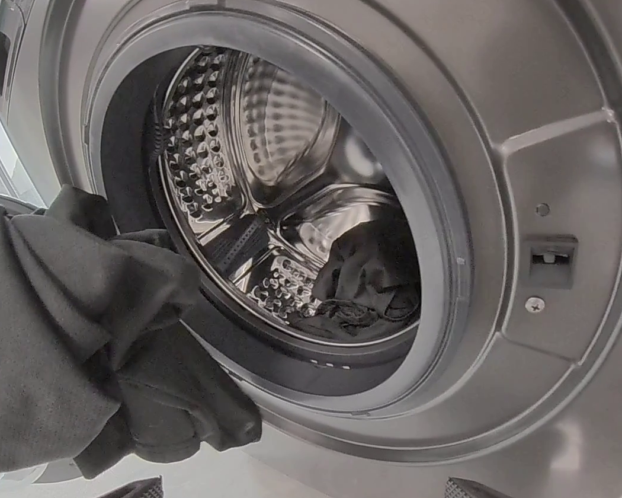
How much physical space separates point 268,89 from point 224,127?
0.10m

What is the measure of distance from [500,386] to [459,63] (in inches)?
5.96

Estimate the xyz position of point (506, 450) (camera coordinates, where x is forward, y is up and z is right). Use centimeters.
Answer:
(15.0, -12.1, 13.0)

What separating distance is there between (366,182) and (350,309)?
186mm

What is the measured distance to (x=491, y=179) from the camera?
0.10 meters

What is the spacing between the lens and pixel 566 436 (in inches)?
4.71

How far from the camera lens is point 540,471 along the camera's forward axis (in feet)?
0.46

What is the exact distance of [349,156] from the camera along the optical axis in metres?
0.43

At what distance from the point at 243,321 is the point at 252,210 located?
0.903ft

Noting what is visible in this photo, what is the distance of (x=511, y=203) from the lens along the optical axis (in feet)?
0.34

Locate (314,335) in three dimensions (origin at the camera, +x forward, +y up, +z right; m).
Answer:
(0.337, -0.097, 0.005)

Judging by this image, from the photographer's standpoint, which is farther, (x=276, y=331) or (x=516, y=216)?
(x=276, y=331)

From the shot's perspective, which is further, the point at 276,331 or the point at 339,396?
the point at 276,331

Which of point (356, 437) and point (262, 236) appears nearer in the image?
point (356, 437)

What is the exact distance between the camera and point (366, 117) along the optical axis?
113 mm

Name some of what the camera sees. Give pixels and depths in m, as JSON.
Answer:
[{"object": "bright steel drum", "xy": [248, 144], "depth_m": 0.526}]

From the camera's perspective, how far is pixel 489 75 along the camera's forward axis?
8.9cm

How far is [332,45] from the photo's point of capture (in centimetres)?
10.7
